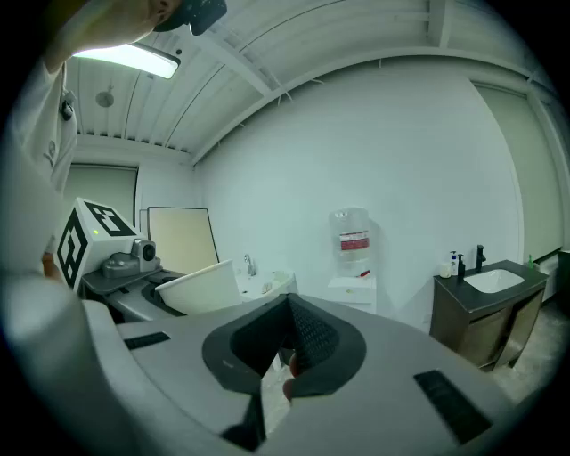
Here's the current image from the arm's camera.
Q: 7 ft: is the spot at (170,264) farther than that from the camera? Format: JSON
A: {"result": false}
Q: If I drew a straight line from the spot at (399,272) to the spot at (290,215), how long would it be? Report lengths in feet. Format: JSON
A: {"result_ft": 3.3}
Q: By how much does the camera's distance to the spot at (196,180) exceed its distance to the spot at (373,183)? Report lengths in feet. Format: JSON
A: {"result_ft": 4.4}
Q: How far does the spot at (373,183) sit from the spot at (350,175)? Report lengths in feet. Format: JSON
A: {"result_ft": 0.6}
Q: Range to the spot at (399,272)? Report lengths in feet. Format: JSON
A: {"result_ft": 2.6}
